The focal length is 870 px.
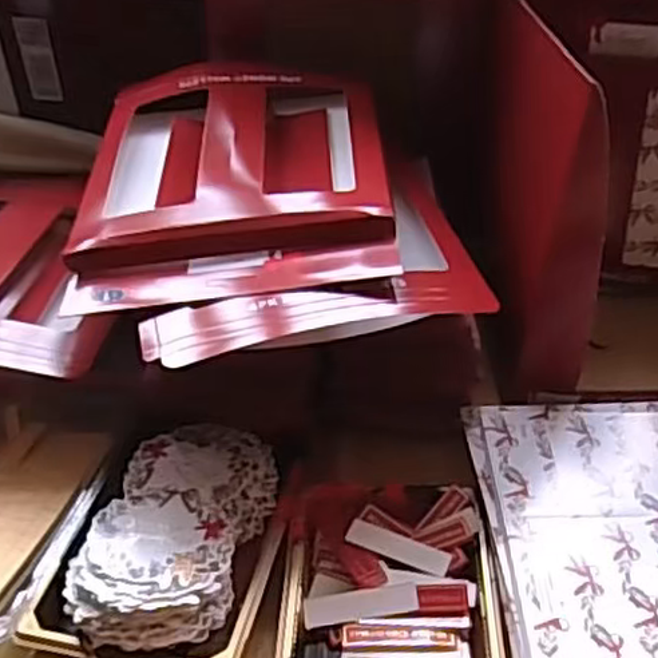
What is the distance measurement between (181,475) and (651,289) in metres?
0.437

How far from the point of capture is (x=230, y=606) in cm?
46.0

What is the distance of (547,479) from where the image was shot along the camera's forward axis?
50.9 centimetres

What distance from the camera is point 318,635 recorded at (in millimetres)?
462

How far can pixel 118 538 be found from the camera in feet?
1.542

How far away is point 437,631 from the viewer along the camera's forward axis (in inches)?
17.95

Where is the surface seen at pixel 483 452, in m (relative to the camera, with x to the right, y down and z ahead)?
(0.096, 0.077, 0.532)

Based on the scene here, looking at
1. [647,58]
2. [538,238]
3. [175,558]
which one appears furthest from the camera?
[647,58]

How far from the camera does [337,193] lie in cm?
53.8

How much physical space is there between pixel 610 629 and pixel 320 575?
0.157 meters

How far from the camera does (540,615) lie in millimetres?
436

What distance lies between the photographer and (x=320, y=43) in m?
0.690

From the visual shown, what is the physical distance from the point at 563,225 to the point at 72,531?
32.6cm

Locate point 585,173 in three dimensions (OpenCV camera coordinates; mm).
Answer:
(148, -90, 486)

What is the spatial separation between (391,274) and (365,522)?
0.144 metres

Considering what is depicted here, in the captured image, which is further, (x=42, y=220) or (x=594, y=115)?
(x=42, y=220)

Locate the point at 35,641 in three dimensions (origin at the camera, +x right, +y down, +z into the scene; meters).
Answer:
(-0.144, 0.154, 0.450)

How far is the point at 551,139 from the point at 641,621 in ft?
0.914

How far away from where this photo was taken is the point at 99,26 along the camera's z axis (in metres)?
0.743

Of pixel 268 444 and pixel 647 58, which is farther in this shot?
pixel 647 58

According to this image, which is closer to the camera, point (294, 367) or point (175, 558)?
point (175, 558)

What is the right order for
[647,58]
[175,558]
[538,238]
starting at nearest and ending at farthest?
1. [175,558]
2. [538,238]
3. [647,58]

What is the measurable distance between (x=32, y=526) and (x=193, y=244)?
0.179 m
